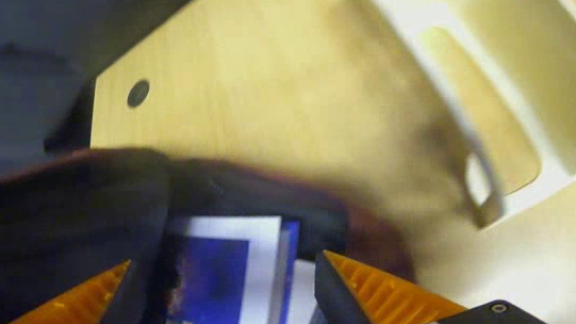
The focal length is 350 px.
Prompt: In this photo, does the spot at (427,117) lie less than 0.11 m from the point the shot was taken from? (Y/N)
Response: N

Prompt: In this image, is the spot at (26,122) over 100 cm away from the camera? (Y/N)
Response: N

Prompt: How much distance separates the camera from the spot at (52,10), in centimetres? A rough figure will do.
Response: around 37 cm

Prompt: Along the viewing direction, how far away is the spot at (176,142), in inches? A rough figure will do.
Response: around 16 in

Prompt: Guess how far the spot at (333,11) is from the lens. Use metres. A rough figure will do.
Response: around 0.34 m

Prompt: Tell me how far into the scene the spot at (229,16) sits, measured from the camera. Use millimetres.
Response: around 428 mm

